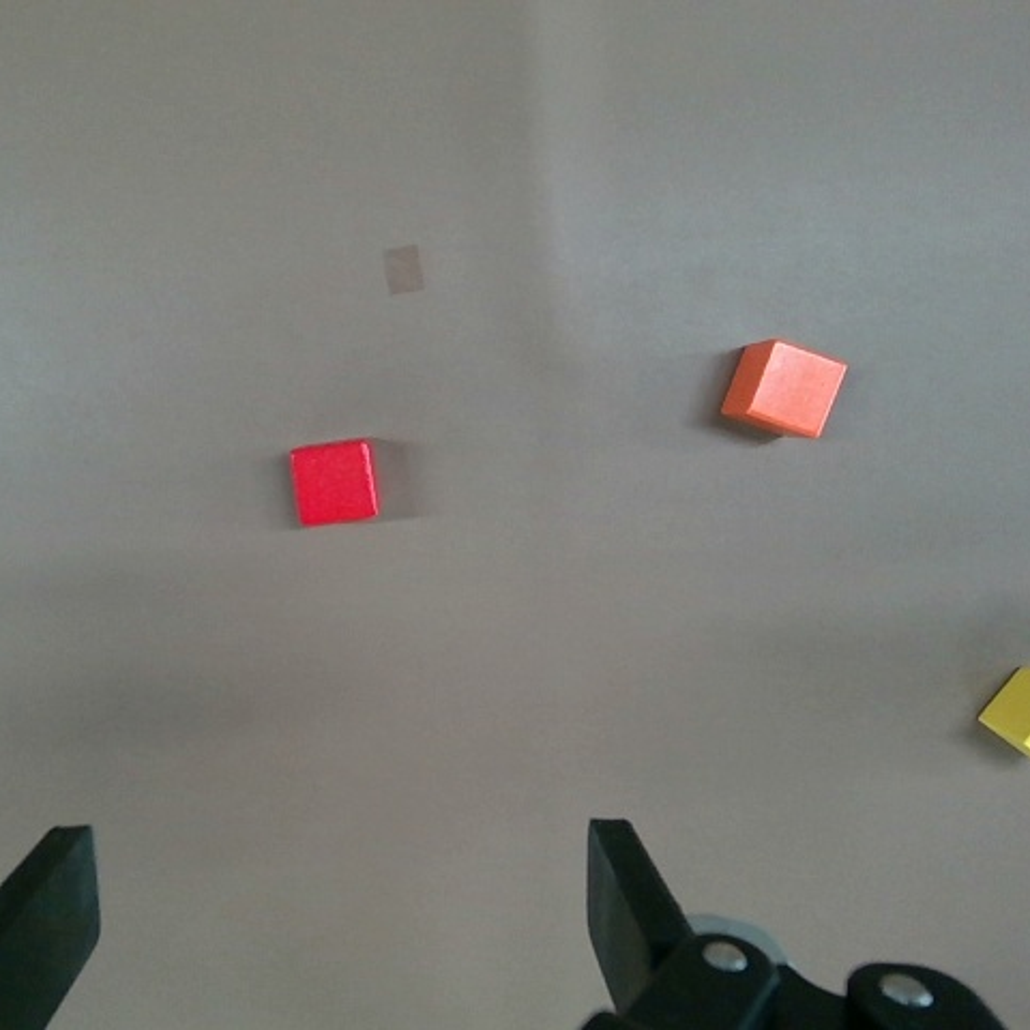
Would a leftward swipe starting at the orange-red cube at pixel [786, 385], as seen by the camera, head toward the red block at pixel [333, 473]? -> yes
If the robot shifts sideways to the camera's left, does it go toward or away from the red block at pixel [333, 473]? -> toward
